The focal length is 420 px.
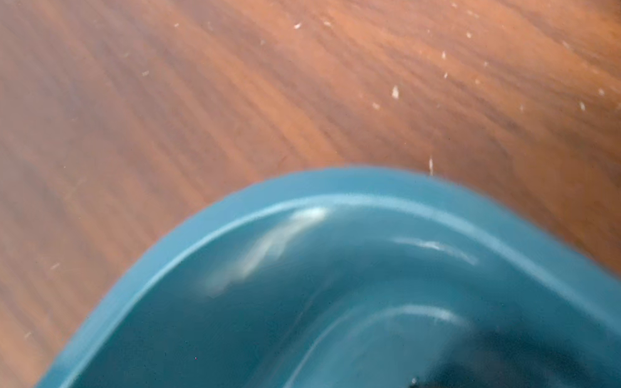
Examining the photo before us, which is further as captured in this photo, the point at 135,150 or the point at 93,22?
the point at 93,22

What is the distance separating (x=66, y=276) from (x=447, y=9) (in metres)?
0.164

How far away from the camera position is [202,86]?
0.584 feet

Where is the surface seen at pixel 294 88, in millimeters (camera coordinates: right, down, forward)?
(-4, -37, 161)

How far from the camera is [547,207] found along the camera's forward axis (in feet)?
0.374

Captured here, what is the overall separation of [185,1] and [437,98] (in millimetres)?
121

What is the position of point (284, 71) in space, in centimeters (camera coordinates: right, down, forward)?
(-0.8, -4.4, 16.5)

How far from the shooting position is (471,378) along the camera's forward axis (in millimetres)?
107

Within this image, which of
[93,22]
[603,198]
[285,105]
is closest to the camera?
[603,198]

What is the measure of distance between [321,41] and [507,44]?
0.069 m

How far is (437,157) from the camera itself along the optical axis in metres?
0.132

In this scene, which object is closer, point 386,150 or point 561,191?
point 561,191

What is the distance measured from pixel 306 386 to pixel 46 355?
0.320 feet

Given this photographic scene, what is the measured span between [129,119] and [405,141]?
114 mm

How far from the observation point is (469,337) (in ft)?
0.359

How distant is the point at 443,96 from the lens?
0.447 feet

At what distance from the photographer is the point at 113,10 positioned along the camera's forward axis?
0.210 m

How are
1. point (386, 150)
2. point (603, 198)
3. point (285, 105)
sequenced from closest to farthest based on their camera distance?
point (603, 198), point (386, 150), point (285, 105)

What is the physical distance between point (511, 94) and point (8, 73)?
22.0cm

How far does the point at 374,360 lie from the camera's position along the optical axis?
0.118m

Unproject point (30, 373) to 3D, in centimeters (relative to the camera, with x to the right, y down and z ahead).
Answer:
(-9.0, 5.5, 16.8)

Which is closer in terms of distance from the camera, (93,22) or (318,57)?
(318,57)

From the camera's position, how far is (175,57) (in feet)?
0.616
